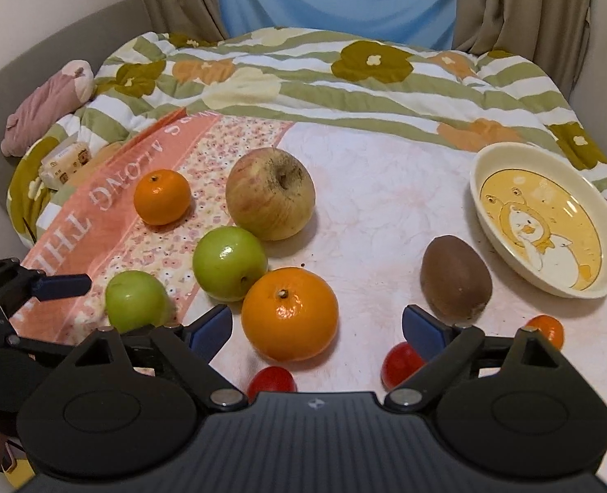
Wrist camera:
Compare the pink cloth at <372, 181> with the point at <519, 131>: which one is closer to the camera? The pink cloth at <372, 181> is the nearer one.
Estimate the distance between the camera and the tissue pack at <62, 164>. Somewhere near 58.5 cm.
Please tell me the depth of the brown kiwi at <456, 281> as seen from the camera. About 18.9 cm from the camera.
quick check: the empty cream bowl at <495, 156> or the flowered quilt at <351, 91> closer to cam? Pretty sure it's the empty cream bowl.
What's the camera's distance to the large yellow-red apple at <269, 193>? I'd estimate 21.0 cm.
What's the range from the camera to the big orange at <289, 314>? 17.2 cm from the camera.
